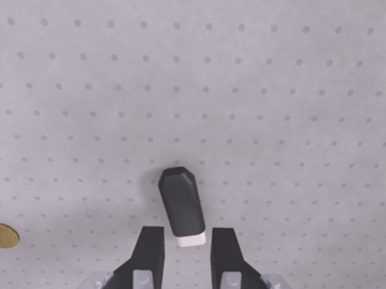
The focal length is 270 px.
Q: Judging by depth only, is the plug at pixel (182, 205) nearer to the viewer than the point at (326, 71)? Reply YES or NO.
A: NO
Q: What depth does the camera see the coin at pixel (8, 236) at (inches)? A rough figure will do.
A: Approximately 6 inches
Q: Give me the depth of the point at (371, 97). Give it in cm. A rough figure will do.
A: Approximately 12 centimeters
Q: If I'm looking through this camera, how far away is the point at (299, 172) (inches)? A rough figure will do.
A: Approximately 6 inches
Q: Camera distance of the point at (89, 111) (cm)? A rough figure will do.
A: Approximately 12 centimeters
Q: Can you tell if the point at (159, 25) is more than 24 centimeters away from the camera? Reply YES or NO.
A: NO
